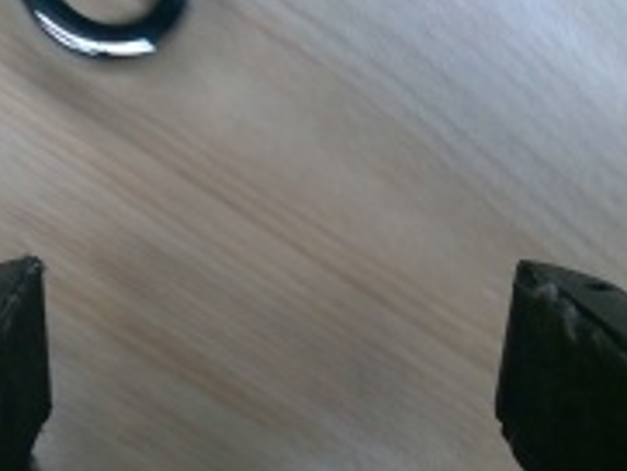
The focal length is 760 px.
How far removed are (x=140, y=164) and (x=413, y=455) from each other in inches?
2.61

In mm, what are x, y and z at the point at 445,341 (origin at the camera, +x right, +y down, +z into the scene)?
(21, 18, 127)

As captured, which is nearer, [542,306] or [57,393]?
[542,306]

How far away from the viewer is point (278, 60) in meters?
0.117

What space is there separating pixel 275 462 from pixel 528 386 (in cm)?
4.7

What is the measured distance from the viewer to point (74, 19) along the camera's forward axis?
0.311 feet

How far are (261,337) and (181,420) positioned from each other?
0.019m

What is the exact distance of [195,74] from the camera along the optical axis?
0.377 feet

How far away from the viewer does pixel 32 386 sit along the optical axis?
0.085 m

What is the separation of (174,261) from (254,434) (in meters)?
0.032

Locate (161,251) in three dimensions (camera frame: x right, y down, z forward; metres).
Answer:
(-0.024, 0.002, 0.117)

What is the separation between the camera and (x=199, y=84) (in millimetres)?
115

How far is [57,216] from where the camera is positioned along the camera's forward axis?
0.113 m

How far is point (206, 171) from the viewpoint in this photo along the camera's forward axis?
117 mm

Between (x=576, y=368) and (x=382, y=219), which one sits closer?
(x=576, y=368)

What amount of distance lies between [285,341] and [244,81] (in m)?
0.041

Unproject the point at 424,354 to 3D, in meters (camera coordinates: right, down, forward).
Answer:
(0.018, 0.020, 0.127)

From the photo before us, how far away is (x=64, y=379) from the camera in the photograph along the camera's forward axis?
11.6cm

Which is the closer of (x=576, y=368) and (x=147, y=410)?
(x=576, y=368)

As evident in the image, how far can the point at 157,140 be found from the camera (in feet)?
0.377
